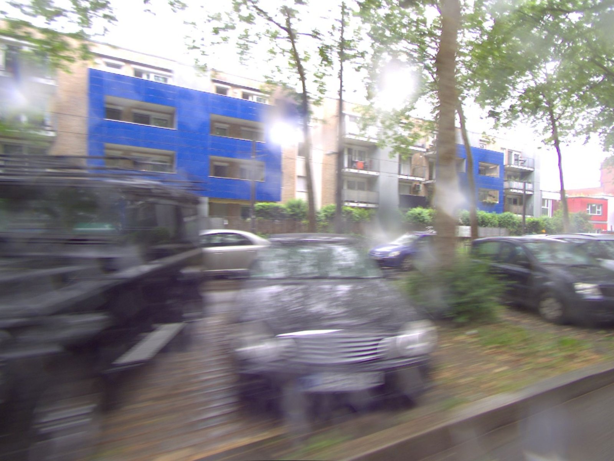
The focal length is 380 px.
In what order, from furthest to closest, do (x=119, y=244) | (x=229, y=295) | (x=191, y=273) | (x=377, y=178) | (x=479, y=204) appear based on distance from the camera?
1. (x=479, y=204)
2. (x=377, y=178)
3. (x=229, y=295)
4. (x=191, y=273)
5. (x=119, y=244)

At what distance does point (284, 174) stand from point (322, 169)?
390 centimetres

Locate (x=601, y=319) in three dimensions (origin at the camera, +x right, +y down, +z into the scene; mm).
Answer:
(5059, 1466, 6704)

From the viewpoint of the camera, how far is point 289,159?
3088cm

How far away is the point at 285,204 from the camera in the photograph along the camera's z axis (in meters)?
25.2

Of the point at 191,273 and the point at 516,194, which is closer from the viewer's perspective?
the point at 191,273

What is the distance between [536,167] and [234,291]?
48.8m

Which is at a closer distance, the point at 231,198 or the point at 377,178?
the point at 231,198

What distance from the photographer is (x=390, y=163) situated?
114 feet

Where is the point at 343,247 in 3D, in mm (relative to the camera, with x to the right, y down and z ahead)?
(593, 270, 6274)

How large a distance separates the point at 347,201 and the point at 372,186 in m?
2.51

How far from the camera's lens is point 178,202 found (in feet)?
15.2

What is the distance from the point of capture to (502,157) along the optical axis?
47.1 metres

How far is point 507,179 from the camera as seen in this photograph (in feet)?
149

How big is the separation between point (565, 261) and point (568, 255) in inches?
4.6

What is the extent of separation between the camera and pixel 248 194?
27.6 metres

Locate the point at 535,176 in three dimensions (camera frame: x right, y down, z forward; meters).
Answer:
(28.24, -6.46, 48.03)

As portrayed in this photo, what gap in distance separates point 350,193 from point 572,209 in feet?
105

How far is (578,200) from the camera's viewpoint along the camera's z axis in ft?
185

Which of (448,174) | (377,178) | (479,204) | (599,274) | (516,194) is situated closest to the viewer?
(448,174)

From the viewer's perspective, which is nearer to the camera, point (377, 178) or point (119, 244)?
point (119, 244)

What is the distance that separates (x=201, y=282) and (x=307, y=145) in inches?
379

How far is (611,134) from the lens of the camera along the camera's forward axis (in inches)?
1362
